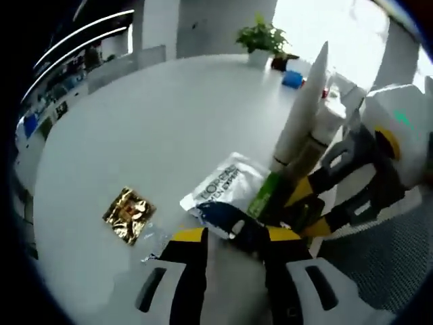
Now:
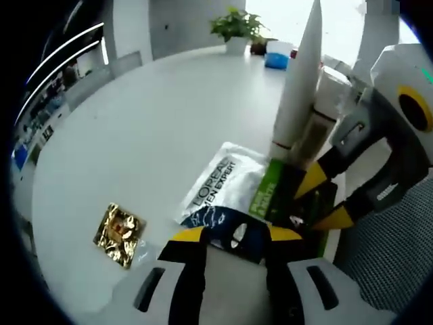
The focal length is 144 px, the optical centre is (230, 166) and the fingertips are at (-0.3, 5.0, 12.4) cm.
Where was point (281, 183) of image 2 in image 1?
[275, 193]
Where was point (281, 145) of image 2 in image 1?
[280, 161]
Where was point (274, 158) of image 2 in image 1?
[273, 171]
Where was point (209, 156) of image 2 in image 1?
[219, 160]
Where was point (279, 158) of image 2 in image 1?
[276, 172]
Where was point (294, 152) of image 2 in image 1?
[289, 169]
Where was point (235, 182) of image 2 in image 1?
[239, 186]
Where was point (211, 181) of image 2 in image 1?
[218, 181]
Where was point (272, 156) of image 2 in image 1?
[271, 169]
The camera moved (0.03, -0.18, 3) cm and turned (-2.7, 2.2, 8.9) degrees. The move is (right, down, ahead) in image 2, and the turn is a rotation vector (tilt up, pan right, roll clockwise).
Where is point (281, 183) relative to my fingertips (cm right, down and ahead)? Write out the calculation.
Same point in image 1: (275, 193)
Lens distortion: small
Corrected for the turn = (275, 193) rotated by (2.7, -2.2, -8.9) degrees = (272, 179)
Shift in x = 272 - 281 = -9 px, too small to triangulate
Depth ≈ 15.3 cm
Right of the camera ≈ 5.7 cm
Down from the camera ≈ 1.8 cm
Offset = (right, down, depth) - fingertips = (5.7, 1.8, 15.3) - (-0.3, 5.0, 12.4) = (6.0, -3.2, 2.9) cm
Would closing now pinch that exact spot? no
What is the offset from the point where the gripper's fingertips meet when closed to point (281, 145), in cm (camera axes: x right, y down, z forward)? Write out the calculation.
Same point in image 1: (280, 161)
Lens distortion: small
Corrected for the turn = (280, 161) rotated by (2.7, -2.2, -8.9) degrees = (272, 147)
Shift in x = 272 - 281 = -9 px, too small to triangulate
Depth ≈ 14.8 cm
Right of the camera ≈ 5.6 cm
Down from the camera ≈ -2.3 cm
Offset = (right, down, depth) - fingertips = (5.6, -2.3, 14.8) - (-0.3, 5.0, 12.4) = (5.9, -7.3, 2.4) cm
Would closing now pinch that exact spot? no
